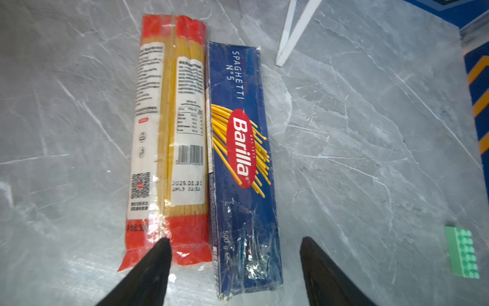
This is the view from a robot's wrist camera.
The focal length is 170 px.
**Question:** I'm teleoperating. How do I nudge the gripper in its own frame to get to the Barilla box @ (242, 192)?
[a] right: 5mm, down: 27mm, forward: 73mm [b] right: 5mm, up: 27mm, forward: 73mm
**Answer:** a

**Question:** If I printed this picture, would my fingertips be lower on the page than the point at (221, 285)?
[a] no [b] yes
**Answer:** a

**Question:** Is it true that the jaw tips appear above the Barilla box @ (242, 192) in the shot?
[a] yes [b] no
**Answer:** b

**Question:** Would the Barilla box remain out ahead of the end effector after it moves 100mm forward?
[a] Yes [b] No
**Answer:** b

